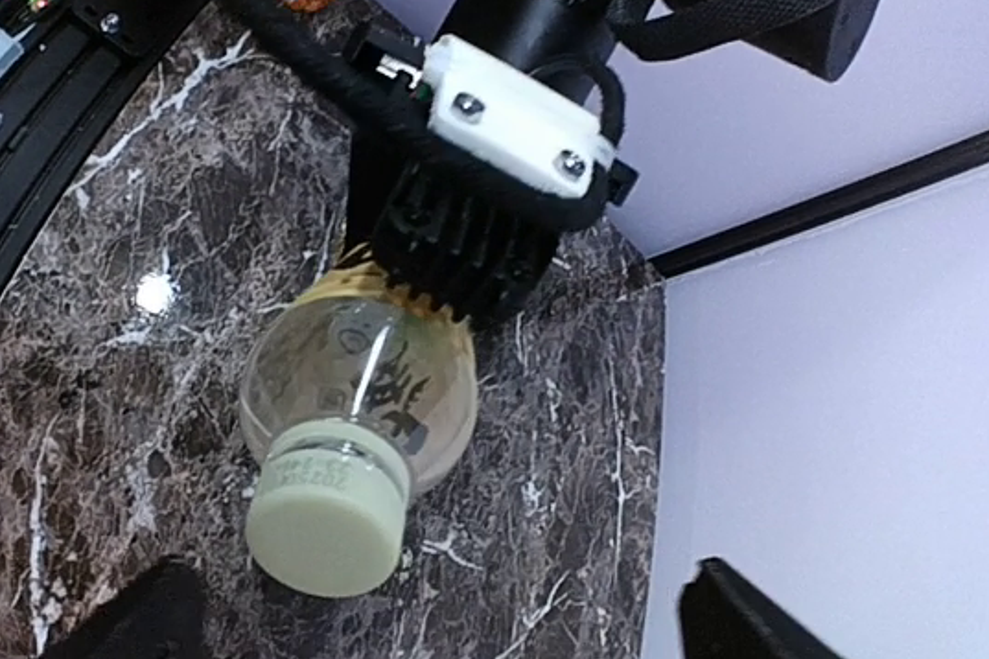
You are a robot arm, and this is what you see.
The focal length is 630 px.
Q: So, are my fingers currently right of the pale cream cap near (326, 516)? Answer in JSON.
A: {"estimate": true}
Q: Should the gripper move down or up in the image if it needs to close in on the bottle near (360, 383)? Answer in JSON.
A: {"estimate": "up"}
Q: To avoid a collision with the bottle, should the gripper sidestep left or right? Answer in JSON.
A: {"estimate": "right"}
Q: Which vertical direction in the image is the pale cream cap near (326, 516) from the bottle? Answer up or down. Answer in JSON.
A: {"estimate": "down"}
